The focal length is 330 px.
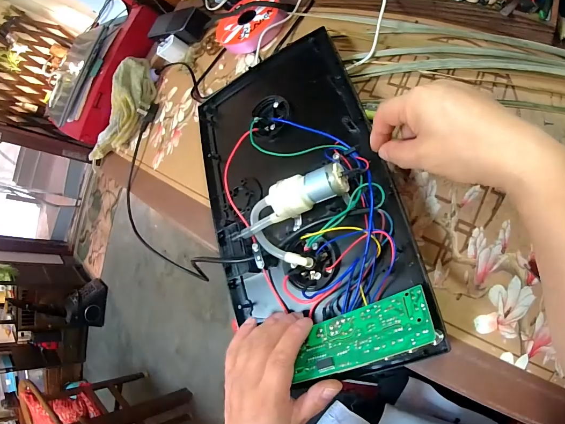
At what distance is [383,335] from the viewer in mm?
231

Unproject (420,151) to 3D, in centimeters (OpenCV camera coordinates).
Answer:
(9.5, -4.4, 21.3)

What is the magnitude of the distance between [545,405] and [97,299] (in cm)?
225.4

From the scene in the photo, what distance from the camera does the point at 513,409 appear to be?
202mm

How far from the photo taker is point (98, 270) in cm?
197.8

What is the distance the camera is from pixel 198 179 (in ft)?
1.47

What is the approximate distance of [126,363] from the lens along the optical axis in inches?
67.47

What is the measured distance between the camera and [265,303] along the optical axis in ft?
1.08

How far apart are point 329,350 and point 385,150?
6.77 inches

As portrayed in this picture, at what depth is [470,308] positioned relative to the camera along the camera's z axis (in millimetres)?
245

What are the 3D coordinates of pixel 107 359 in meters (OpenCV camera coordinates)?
(-1.228, 0.939, 1.852)

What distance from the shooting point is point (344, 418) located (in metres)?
0.42

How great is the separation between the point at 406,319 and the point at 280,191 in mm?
154

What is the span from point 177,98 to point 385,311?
0.46 metres

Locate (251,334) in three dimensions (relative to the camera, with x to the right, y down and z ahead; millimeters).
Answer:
(-31, 109, 284)

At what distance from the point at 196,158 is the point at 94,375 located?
2.41m

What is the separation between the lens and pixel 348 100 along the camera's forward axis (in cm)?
31.6

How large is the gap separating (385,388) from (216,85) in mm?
544
